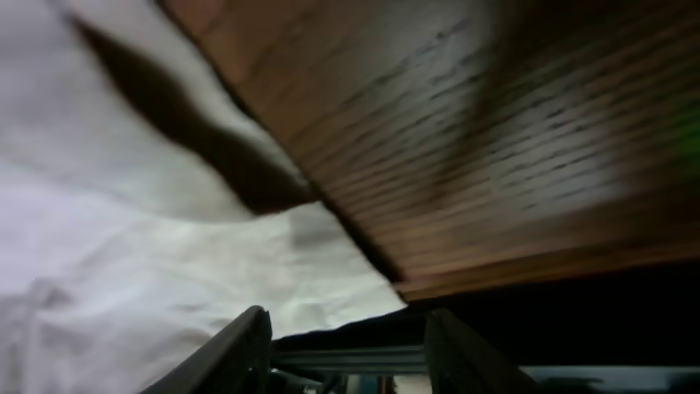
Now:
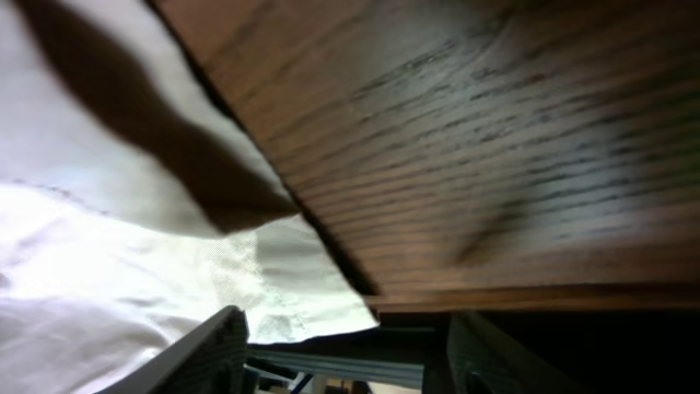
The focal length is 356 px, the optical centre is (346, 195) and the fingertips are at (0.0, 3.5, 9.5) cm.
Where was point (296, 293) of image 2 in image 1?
[326, 280]
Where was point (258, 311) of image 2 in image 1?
[293, 302]
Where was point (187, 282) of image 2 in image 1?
[228, 282]
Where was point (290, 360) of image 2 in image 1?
[317, 360]
